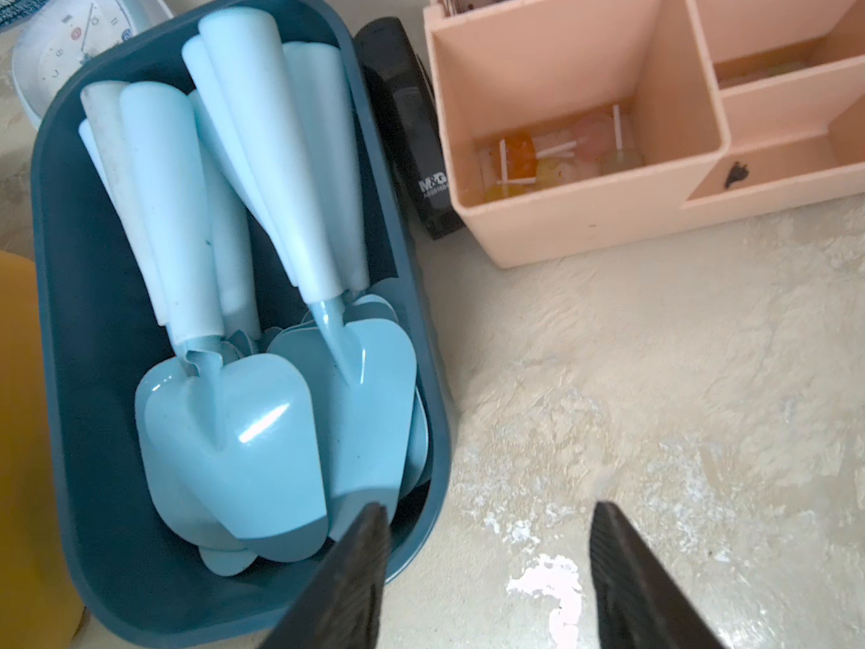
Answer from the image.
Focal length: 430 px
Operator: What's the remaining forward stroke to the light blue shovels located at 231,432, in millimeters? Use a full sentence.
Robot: Only counting the approach direction, the light blue shovels located at 231,432 is forward of the fingertip plane by 66 mm.
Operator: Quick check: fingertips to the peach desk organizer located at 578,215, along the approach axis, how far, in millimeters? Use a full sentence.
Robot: The remaining forward travel before the fingers are even with the peach desk organizer located at 578,215 is 87 mm.
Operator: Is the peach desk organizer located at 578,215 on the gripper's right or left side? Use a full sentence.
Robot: In this image, the peach desk organizer located at 578,215 sits on the gripper's right.
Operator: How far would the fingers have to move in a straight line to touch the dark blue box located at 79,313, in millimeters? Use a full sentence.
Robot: Measured at the fingertips, my distance to the dark blue box located at 79,313 is 223 mm.
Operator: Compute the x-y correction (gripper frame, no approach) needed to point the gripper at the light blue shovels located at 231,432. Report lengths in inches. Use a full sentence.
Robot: The alignment correction needed for the light blue shovels located at 231,432 in the tool frame is 4.1 in left and 1.3 in down.
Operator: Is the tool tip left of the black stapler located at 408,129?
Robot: Nope
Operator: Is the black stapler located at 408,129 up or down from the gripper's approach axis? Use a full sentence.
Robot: For pointing at the black stapler located at 408,129, the required vertical shift in the tool frame is up.
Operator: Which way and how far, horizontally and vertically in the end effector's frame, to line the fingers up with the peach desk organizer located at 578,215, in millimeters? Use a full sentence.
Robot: The sideways and vertical offset from the gripper's axis to the peach desk organizer located at 578,215 is 31 mm right and 43 mm up.
